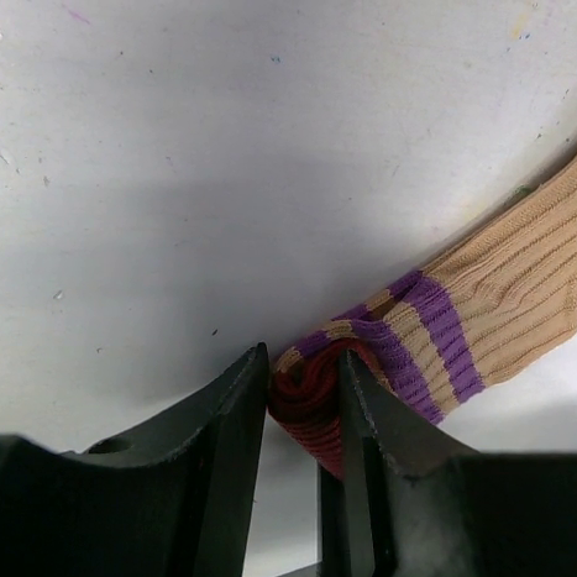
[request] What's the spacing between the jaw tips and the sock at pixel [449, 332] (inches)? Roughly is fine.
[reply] 2 inches
